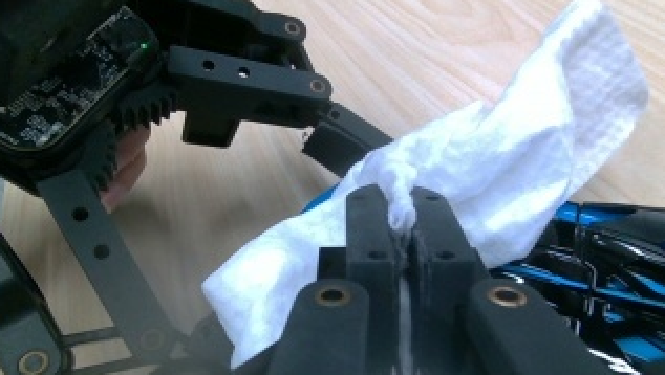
How far away from the viewer does pixel (x=565, y=231) sit? [inches] No need to be exact. -> 4
Which has the larger depth value, pixel (x=355, y=143) or pixel (x=615, y=338)? -> pixel (x=355, y=143)
Need to know the nearer one: pixel (x=244, y=126) or pixel (x=389, y=189). -> pixel (x=389, y=189)
I'd like the distance from the camera to pixel (x=7, y=327). [inches] No need to be exact. -> 4
Could you work out the distance between pixel (x=615, y=338) and pixel (x=565, y=231)? [inches] No need to be exact. -> 1
How far is pixel (x=240, y=195) from me, looking through this camera? [inches] No need to be exact. -> 8
Distance between pixel (x=244, y=126) and pixel (x=7, y=327) please
[inches] No need to be exact. -> 5
Tell me the distance between pixel (x=389, y=189) and pixel (x=240, y=195). [inches] No need to be exact. -> 4
